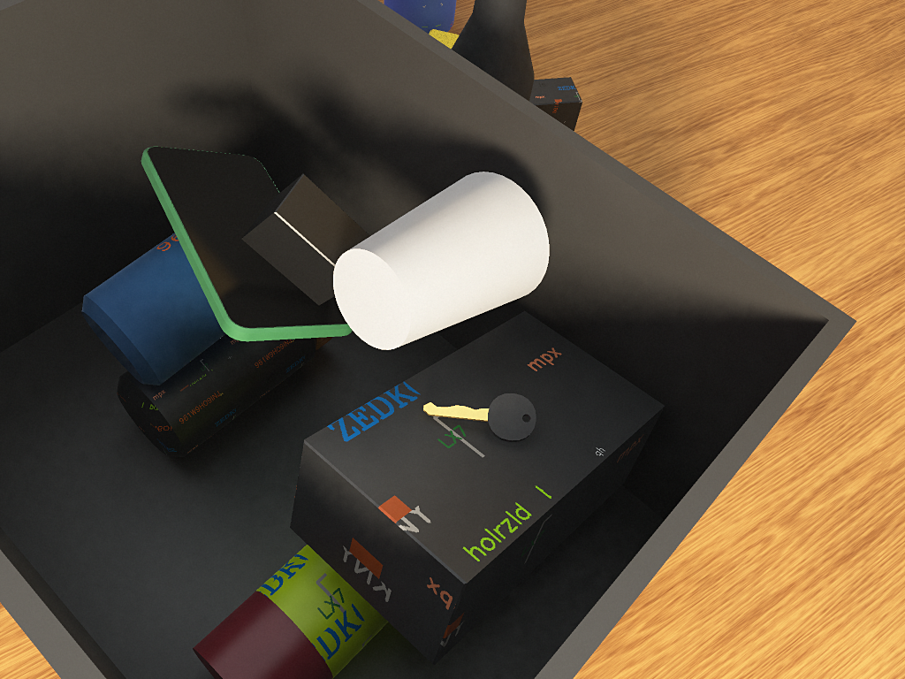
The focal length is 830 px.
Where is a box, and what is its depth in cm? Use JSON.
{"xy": [464, 486], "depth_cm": 36.8}
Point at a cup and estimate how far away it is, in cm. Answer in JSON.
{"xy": [444, 262], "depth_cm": 35.5}
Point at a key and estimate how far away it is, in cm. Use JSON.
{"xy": [496, 415], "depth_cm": 39.6}
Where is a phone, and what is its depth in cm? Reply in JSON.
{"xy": [217, 253], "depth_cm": 40.2}
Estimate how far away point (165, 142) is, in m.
0.538
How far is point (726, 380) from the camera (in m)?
0.411
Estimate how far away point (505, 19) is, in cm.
49.4
